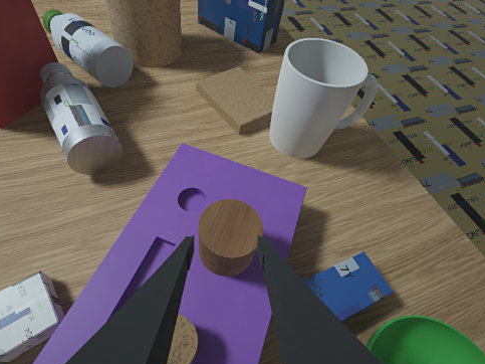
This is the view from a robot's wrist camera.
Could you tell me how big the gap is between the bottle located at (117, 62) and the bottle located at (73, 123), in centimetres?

1.7 cm

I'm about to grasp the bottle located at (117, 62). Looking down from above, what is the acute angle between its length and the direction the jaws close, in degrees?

42 degrees

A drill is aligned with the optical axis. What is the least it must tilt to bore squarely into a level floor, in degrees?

37 degrees

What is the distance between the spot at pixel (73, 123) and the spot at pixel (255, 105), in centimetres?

18.8 cm

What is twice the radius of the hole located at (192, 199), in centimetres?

2.3 cm

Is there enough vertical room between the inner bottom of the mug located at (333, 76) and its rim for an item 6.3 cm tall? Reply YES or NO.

YES

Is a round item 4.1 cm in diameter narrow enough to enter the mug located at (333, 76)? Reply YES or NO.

YES

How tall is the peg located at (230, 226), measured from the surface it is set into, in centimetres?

3.6 cm

